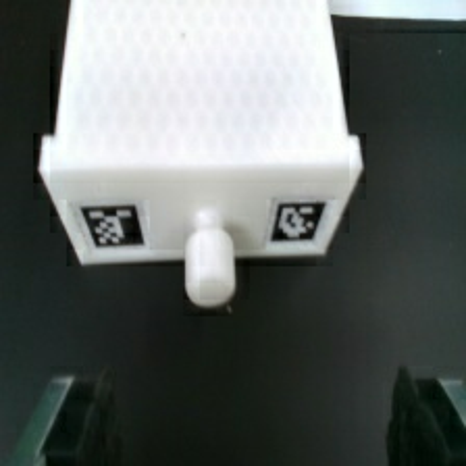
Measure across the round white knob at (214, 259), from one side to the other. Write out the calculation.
True span ≈ 1.8 cm
Edges: (186, 259), (234, 259)
Apparent span = 234 − 186 = 48 px
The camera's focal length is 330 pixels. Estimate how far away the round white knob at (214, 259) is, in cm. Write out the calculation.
Depth = focal length × true span / apparent span = 330 × 1.8 / 48 = 12.4 cm
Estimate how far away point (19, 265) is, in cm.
14.0
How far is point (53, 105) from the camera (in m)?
0.16
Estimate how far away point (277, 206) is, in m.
0.13
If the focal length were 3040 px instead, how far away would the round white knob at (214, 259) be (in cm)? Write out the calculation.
Depth = focal length × true span / apparent span = 3040 × 1.8 / 48 = 114.0 cm
